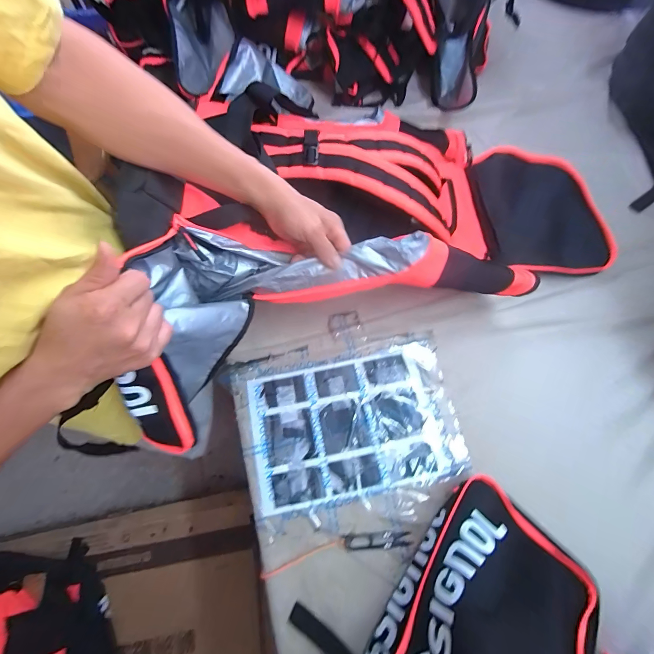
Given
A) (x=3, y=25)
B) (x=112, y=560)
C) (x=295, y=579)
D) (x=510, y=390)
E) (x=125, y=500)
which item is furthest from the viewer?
(x=125, y=500)

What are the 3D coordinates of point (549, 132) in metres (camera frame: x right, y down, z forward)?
(0.488, -0.426, 0.705)

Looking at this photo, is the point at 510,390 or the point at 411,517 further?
the point at 510,390

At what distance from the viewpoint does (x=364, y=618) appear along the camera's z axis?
43.8cm

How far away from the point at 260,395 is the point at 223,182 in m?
0.328

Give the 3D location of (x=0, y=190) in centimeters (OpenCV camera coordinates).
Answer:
(-24.5, -10.2, 24.1)

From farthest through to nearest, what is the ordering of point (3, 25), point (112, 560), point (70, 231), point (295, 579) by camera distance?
point (112, 560) → point (295, 579) → point (70, 231) → point (3, 25)

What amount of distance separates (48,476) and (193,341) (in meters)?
1.217

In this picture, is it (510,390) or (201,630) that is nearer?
(510,390)

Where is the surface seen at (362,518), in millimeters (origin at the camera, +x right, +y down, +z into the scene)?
(53, 290, 487)

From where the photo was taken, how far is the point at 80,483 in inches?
45.55

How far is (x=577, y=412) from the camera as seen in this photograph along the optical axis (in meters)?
0.543

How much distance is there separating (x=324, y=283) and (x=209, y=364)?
0.661 ft

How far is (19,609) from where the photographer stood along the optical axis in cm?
81.5

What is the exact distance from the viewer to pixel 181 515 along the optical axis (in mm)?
1026

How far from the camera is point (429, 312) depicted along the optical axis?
0.588 meters

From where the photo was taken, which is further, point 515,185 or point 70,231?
point 515,185

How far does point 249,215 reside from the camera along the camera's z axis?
0.421 metres

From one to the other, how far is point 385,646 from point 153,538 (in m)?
0.915

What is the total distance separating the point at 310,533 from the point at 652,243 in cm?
84.5

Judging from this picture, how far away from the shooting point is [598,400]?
544 millimetres

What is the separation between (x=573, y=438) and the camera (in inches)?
21.01

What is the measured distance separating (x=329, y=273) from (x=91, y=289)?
270 millimetres
